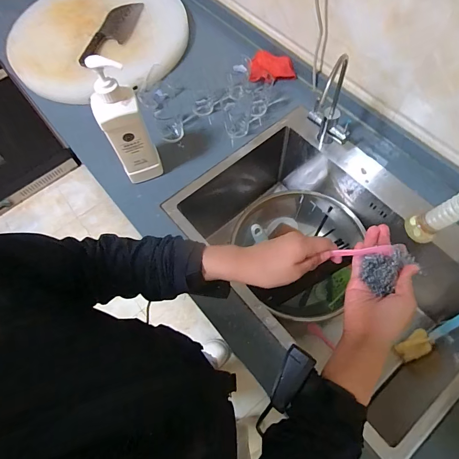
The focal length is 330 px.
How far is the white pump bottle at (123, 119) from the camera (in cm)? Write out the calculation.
Edges: (93, 55), (144, 182)
True size ≈ 26.4 cm
Apparent size = √((144 − 93)² + (182 − 55)²) = 137 px
Distance from the camera = focal length × true size / apparent size = 330 × 26.4 / 137 = 63.6 cm
